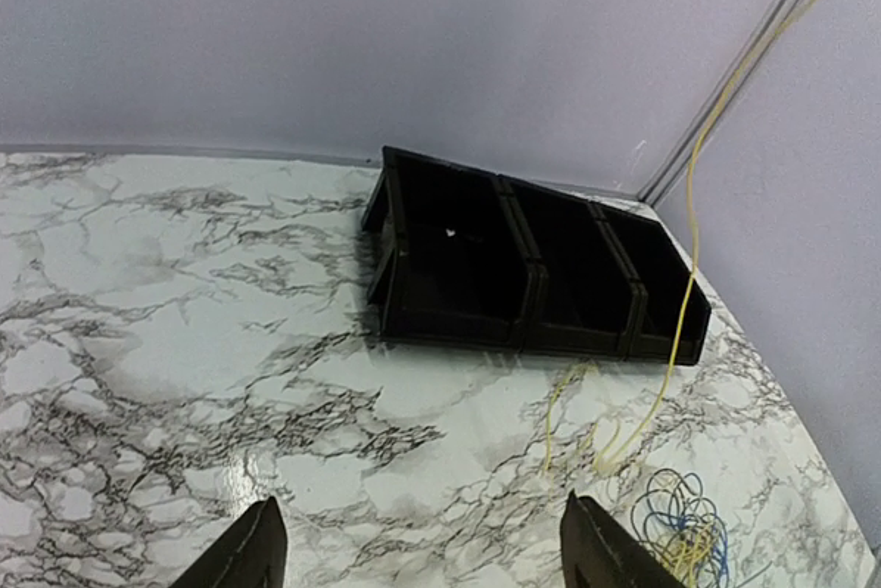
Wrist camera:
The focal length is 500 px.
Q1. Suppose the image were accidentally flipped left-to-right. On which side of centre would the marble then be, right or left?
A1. Right

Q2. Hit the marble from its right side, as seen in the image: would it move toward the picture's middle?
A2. No

